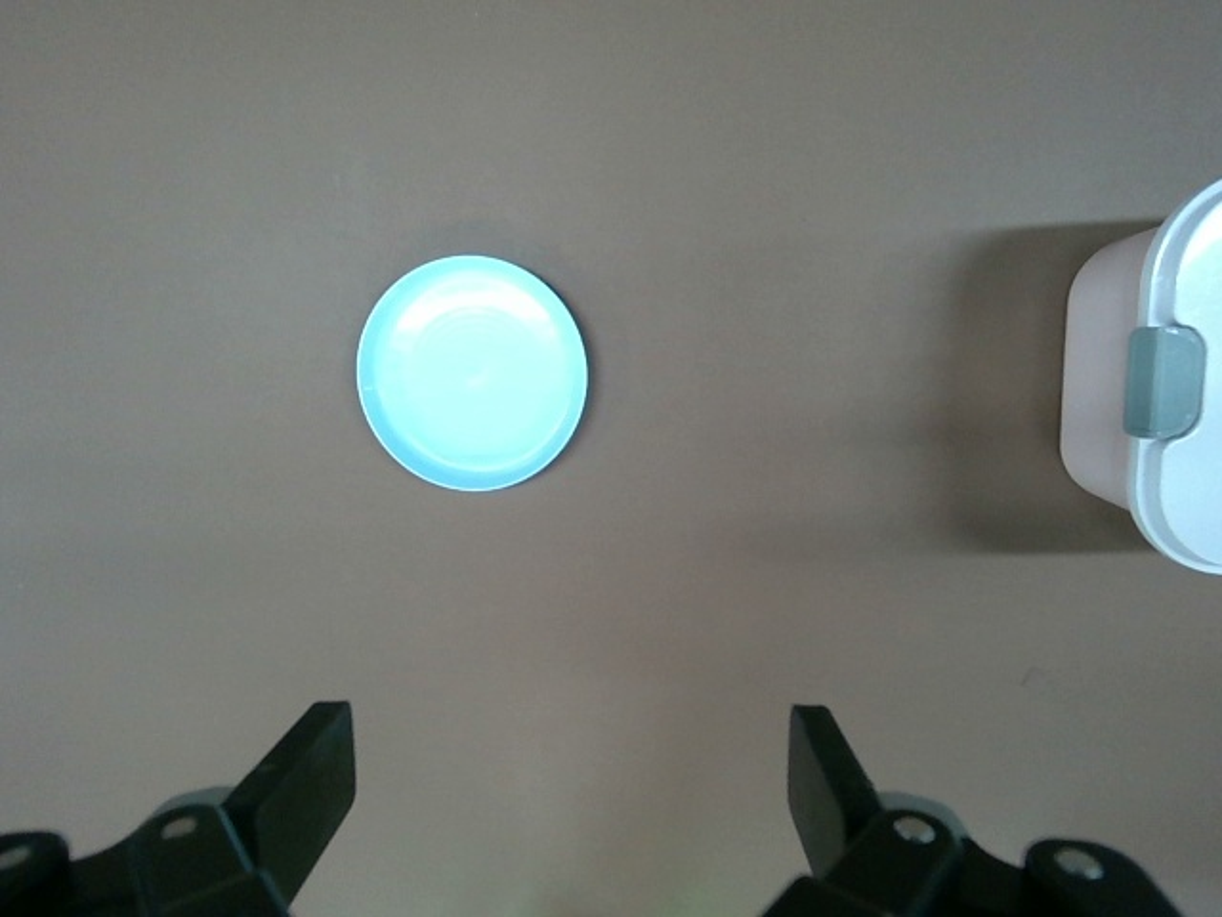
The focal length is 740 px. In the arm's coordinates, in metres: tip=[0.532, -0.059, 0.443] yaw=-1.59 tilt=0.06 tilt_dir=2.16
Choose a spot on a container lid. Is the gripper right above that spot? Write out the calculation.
Container lid: at (1173, 405)
Going straight down, the gripper lands at: (634, 473)
Offset right in the image ≈ 0.318 m
Offset up in the image ≈ 0.058 m
Image right, in the arm's axes = (cos(yaw), sin(yaw)) = (cos(-1.59), sin(-1.59)) = (-0.019, -1.000)
Image up, in the arm's axes = (-sin(yaw), cos(yaw)) = (1.000, -0.019)
Move = offset right * image right + offset up * image up = 0.318 * (-0.019, -1.000) + 0.058 * (1.000, -0.019) = (0.052, -0.319) m
Goal = tip + move = (0.532, -0.059) + (0.052, -0.319) = (0.584, -0.378) m
Distance to move = sqrt(0.052^2 + (-0.319)^2) = 0.323 m
Lined up (within 0.02 m)? 0.323 >= 0.02, so no
